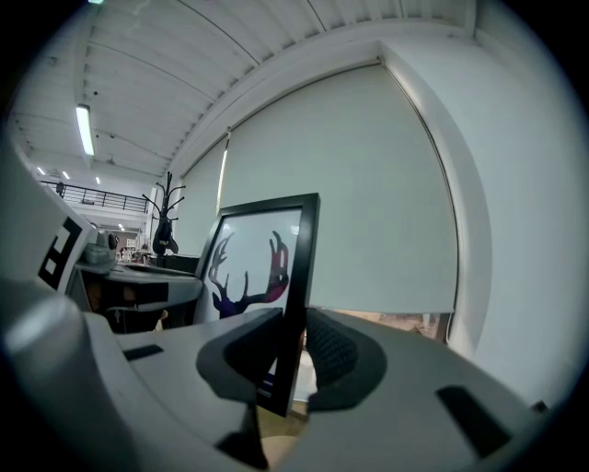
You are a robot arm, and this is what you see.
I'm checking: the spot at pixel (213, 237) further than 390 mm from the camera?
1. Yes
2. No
2
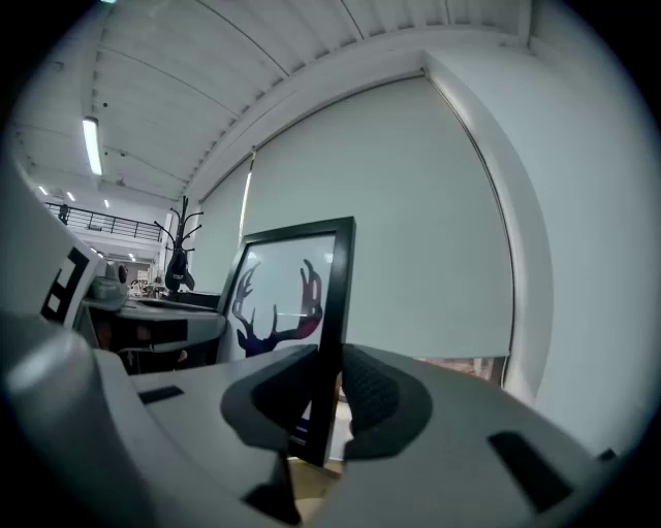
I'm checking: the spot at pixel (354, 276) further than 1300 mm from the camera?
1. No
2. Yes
1
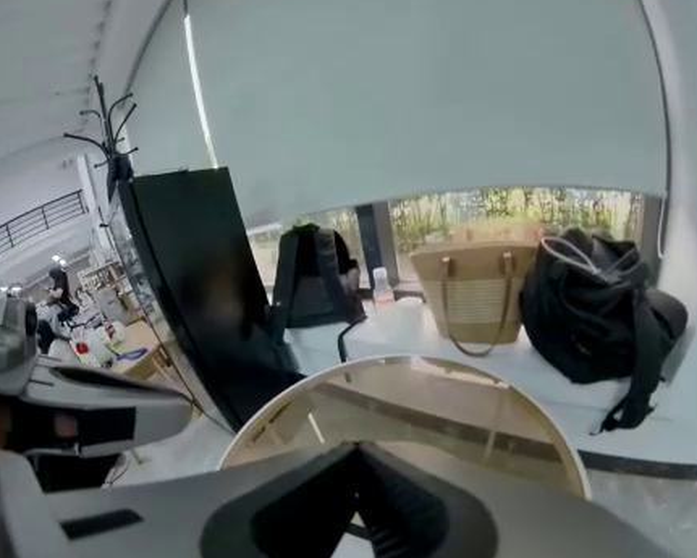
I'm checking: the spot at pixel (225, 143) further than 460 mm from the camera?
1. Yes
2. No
1
